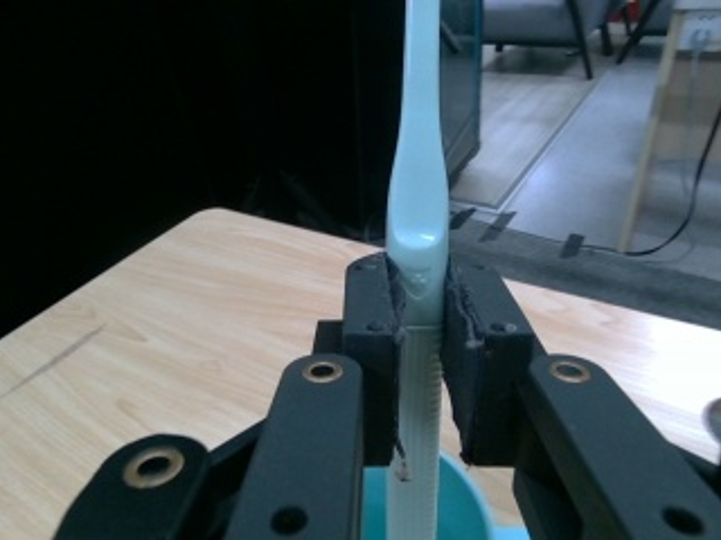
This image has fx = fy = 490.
Query: the depth at point (201, 320)?
A: 77.3 cm
B: 42.7 cm
Result: B
Query: Find the distance between point (16, 511) and point (201, 320).
A: 17.7 cm
B: 9.3 cm
C: 33.6 cm
D: 4.9 cm
Result: A
Query: distance point (679, 59) and point (323, 433)
A: 137.1 cm
B: 62.4 cm
Result: A
Query: Range to point (323, 433)?
A: 5.9 cm
B: 8.8 cm
C: 13.2 cm
Result: A
Query: Let me know whether point (679, 59) is farther from the camera than 70 cm.
A: Yes
B: No
Result: A
